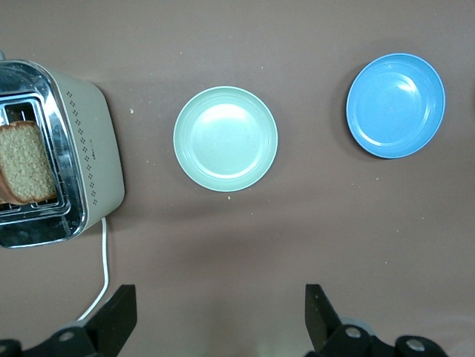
Prompt: Could the gripper sweep through the whole right half of the photo and hit the toaster?
[a] yes
[b] no
Response: b

Prompt: If the photo were mistakenly rotated 180 degrees and then flipped left-to-right, which side of centre would the toaster be on, left or right?
[a] right
[b] left
Response: b

